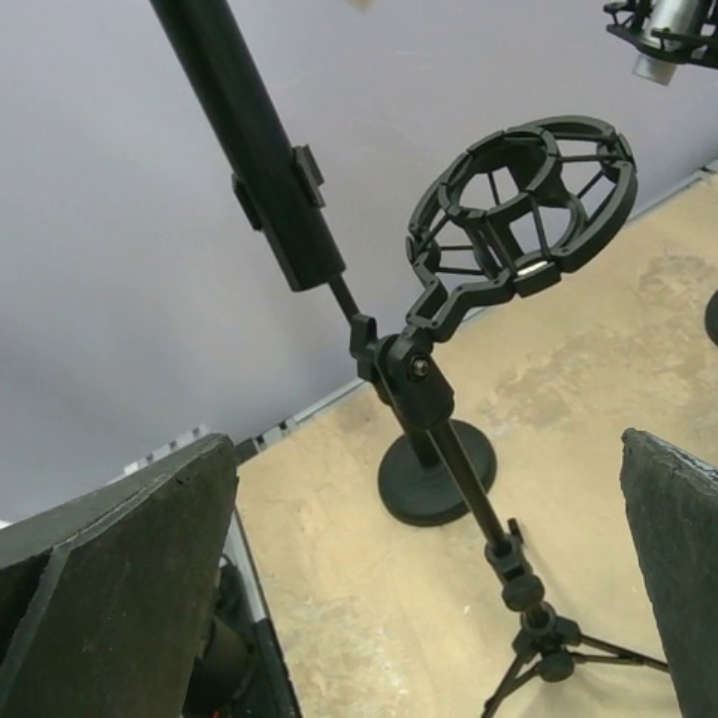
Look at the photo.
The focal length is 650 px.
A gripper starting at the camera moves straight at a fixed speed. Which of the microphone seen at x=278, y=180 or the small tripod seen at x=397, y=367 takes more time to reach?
The microphone.
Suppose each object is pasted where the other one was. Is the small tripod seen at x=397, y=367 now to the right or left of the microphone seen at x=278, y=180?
Left.
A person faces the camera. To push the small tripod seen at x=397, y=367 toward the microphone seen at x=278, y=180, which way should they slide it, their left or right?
Right.
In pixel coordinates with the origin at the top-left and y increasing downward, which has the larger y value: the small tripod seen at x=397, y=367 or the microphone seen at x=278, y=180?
The small tripod.
